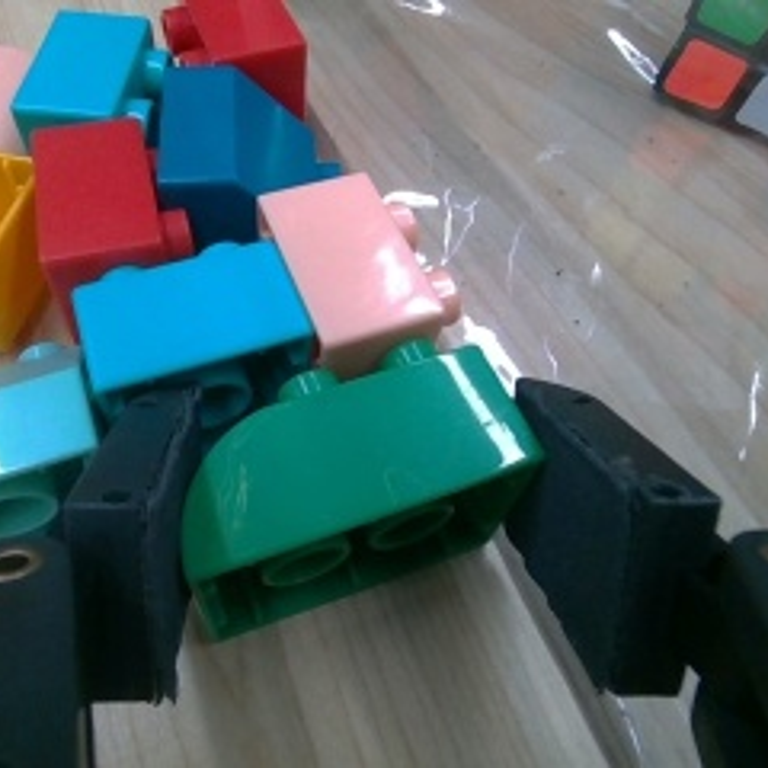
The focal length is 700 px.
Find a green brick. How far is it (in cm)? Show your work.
Position in the image: (356, 472)
Endpoints: (184, 538), (520, 412)
Span in pixels = √((520 - 184)² + (538 - 412)²) = 359 px
Actual span ≈ 4.1 cm
Depth = focal length × actual span / span in pixels = 700 × 4.1 / 359 = 8.0 cm
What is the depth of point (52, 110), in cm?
12.4
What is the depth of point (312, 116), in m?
0.171
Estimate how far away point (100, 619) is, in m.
0.069
